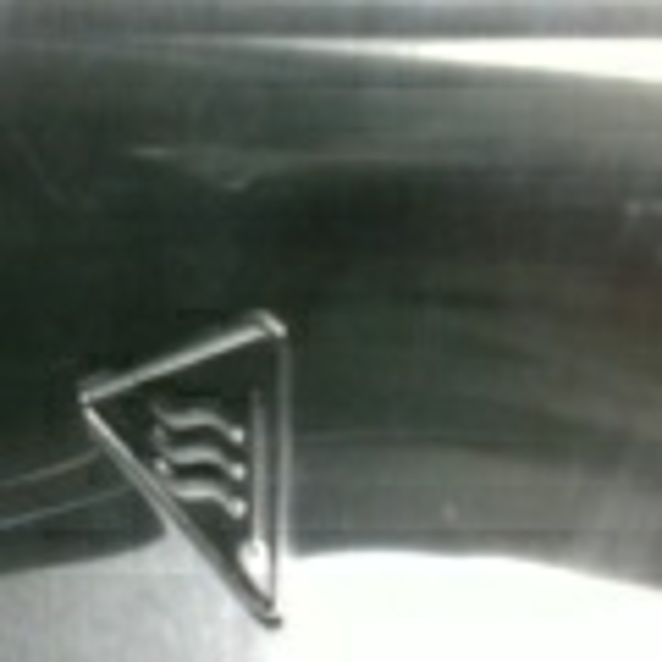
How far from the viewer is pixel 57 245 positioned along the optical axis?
8.6 cm

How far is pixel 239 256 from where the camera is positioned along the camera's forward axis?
73mm

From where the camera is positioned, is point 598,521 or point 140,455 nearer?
point 598,521

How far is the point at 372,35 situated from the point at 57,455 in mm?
63

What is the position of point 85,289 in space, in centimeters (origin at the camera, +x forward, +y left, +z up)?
(8.6, 2.8, 0.7)

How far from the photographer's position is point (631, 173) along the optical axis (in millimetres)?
53

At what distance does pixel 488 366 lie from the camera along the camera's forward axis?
2.45 inches

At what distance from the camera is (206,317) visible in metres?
0.077

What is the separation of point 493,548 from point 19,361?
2.35 inches

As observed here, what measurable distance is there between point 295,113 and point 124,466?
0.149ft

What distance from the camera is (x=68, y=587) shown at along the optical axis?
10.7 centimetres

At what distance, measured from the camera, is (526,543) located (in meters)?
0.065

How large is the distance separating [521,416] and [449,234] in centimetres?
1.4

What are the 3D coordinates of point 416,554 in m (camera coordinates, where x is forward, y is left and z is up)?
(0.072, -0.005, -0.017)

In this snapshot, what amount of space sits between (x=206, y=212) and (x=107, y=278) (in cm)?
1.6

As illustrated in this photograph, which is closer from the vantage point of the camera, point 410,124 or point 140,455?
point 410,124

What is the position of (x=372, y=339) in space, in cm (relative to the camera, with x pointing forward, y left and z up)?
(6.7, -0.1, 0.1)

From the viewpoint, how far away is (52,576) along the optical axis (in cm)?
10.9

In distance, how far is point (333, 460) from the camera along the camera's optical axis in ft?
0.241
